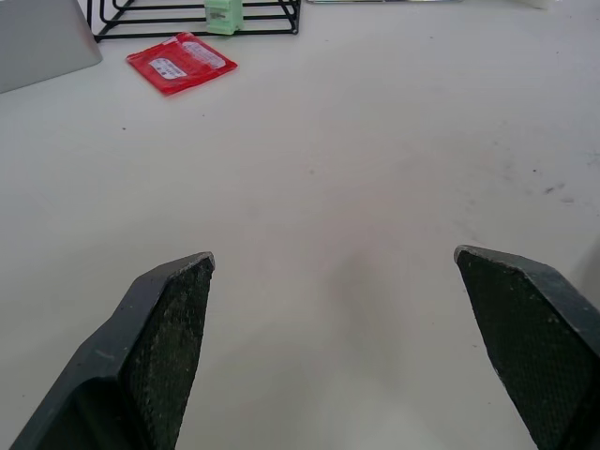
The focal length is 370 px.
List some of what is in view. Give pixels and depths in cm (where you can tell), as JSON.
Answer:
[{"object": "wire rack", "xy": [268, 32]}, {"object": "red sachet", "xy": [181, 64], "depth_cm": 30.3}]

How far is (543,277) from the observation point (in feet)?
0.23

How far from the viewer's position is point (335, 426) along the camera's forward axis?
0.392 feet

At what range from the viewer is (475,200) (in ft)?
0.62

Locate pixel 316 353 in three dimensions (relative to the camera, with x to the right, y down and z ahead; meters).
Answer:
(0.005, 0.047, 0.136)

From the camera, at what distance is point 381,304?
0.486ft

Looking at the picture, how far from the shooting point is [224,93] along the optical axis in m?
0.28

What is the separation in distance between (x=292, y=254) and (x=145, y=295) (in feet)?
0.34

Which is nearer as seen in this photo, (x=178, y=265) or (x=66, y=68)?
(x=178, y=265)

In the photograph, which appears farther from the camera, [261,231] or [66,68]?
[66,68]

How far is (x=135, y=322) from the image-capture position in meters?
0.06

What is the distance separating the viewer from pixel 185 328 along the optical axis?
7.9 centimetres

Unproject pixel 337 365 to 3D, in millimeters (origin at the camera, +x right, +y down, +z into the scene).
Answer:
(13, 50, 133)

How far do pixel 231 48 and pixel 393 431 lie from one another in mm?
322

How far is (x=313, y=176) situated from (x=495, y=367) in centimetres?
14.1

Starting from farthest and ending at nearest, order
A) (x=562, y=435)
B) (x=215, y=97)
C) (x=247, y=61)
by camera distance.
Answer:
(x=247, y=61) > (x=215, y=97) > (x=562, y=435)

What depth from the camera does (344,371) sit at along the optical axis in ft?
0.43
